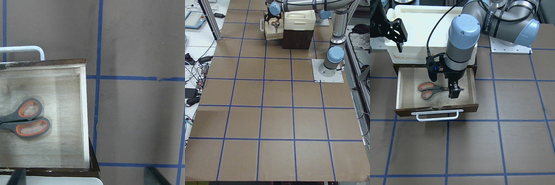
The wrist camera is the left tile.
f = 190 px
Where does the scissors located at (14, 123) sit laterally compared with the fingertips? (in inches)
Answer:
4.9 to the left
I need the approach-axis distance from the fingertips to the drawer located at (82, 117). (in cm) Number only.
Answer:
19.6
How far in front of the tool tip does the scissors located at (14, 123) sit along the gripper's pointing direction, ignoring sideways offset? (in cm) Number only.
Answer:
23.4
